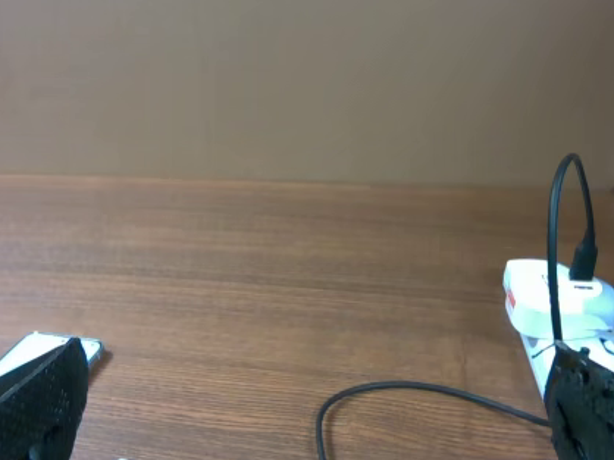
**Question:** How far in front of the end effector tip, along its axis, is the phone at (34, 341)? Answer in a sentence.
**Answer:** The forward distance from the fingertips along the approach axis to the phone at (34, 341) is 8.3 inches.

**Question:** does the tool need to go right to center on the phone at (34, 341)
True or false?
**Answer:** False

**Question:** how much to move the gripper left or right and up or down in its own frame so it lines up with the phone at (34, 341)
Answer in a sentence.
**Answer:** The gripper should go 8.7 inches to the left and 7.2 inches down.

